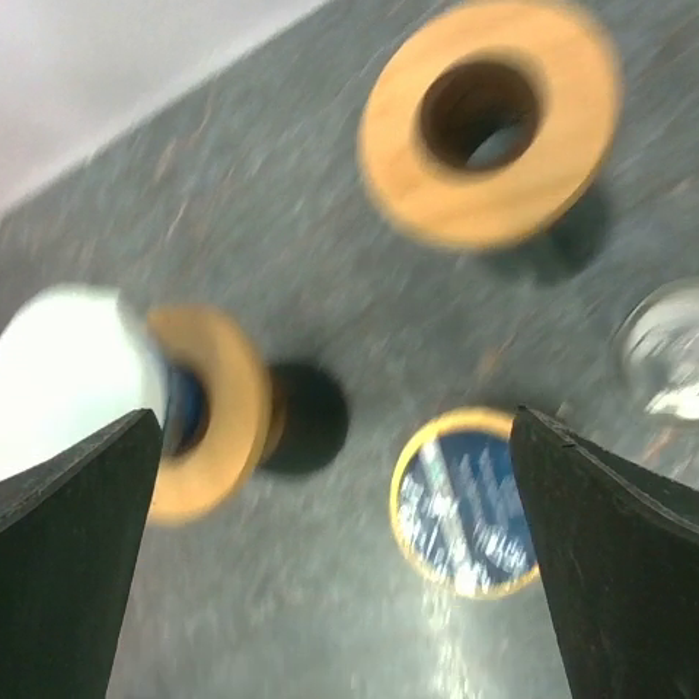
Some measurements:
left or right of the gripper, the round wooden collar at (201, 338)? Left.
How far is the tape roll at (497, 83) from where the fingertips are? No need to be exact. 0.22 meters.
After going 0.27 meters forward, am I still short of the round wooden collar at (201, 338)? (Y/N) N.
